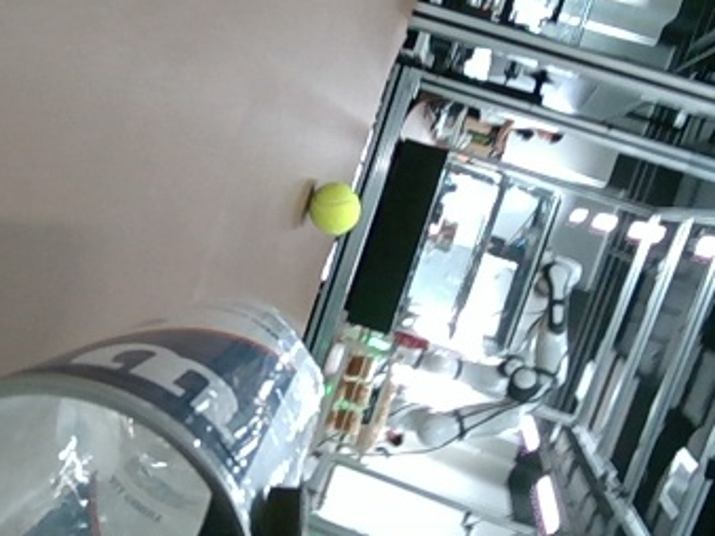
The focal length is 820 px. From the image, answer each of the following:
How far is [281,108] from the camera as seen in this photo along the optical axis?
0.76 meters

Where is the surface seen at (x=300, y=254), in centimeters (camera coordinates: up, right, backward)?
(2.0, -8.1, -114.2)

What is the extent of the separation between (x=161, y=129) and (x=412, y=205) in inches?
61.79

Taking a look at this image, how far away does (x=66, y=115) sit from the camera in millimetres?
357

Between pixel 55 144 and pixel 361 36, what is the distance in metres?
0.74

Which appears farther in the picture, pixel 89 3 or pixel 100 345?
pixel 89 3

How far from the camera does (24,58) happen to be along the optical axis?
30.8cm

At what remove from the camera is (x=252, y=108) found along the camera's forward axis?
2.153ft

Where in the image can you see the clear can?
(51,480)

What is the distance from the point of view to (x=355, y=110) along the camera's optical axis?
1212 millimetres

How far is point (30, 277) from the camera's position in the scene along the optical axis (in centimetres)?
37.3

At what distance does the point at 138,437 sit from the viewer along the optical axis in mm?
219

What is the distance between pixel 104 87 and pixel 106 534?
0.25 meters

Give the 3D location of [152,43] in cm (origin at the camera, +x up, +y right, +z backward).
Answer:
(11.8, -10.8, -42.2)

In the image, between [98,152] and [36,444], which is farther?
[98,152]

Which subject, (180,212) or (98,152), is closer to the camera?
(98,152)

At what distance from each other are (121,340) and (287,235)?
2.724 feet

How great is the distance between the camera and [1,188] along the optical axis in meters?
0.32
